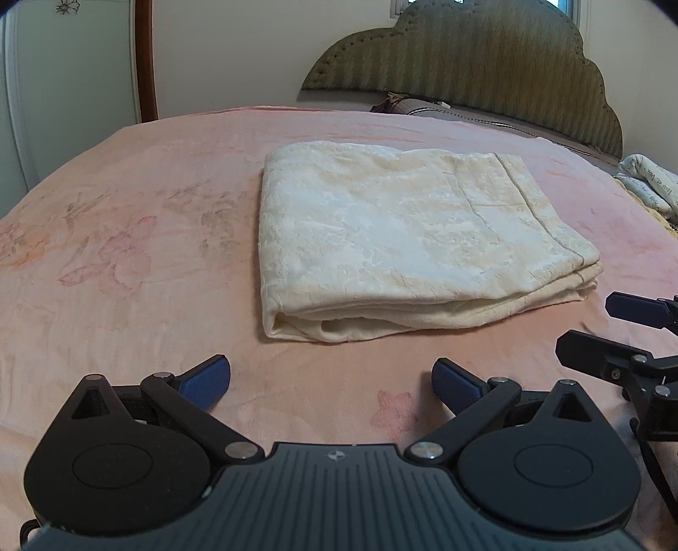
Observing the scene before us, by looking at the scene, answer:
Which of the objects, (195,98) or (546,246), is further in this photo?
(195,98)

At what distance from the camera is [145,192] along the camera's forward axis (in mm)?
313

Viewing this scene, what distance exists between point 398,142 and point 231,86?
4.182ft

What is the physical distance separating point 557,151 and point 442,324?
0.897 meters

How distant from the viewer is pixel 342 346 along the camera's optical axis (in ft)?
0.584

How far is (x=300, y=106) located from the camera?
4.672 ft

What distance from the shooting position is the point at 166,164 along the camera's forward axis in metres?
0.382

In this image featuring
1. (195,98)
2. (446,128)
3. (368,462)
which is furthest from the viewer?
(195,98)

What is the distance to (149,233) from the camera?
252 mm

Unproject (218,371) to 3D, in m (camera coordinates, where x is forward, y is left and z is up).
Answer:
(0.132, 0.052, -0.038)

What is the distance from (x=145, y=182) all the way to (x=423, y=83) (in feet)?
4.869

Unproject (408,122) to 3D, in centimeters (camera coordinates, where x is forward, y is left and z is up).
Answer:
(65.7, -17.2, 38.1)

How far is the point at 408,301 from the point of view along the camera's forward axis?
16.8 cm

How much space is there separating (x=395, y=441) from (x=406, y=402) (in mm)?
23

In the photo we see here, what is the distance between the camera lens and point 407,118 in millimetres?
693

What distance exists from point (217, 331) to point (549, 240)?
0.275m

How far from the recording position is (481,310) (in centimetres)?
18.8

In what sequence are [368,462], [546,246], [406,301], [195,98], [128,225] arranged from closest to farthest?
[368,462], [406,301], [546,246], [128,225], [195,98]

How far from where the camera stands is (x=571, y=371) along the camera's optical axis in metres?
0.167

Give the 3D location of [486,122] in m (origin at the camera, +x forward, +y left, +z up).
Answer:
(1.246, -0.729, 0.781)

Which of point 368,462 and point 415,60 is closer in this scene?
point 368,462

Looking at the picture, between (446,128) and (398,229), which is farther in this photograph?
(446,128)

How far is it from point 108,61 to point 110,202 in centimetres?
130.6
